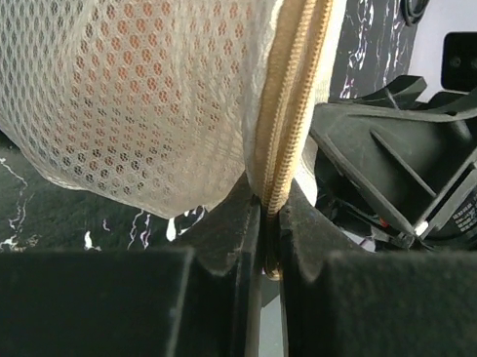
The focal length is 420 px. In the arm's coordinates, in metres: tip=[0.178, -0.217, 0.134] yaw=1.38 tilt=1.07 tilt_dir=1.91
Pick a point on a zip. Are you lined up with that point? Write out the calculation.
Zip: at (304, 55)
Where the gripper would land if lowered straight down: (66, 109)
Gap right in the picture ≈ -0.029 m, after correcting for the viewing angle (in raw pixels, the point is right of the landing spot)
Gap up in the picture ≈ 0.054 m
Picture right, in the arm's axes = (cos(yaw), sin(yaw)) = (cos(1.38), sin(1.38)) = (0.190, 0.982)
Picture up, in the arm's axes = (-sin(yaw), cos(yaw)) = (-0.982, 0.190)
Move = gap right · picture right + gap up · picture up = -0.029 · (0.190, 0.982) + 0.054 · (-0.982, 0.190) = (-0.059, -0.018) m
New position = tip + move = (0.178, -0.217) + (-0.059, -0.018) = (0.119, -0.235) m
Length of the move = √((-0.059)² + (-0.018)²) = 0.062 m
Lined up (within 0.02 m)? 0.062 ≥ 0.02, so no
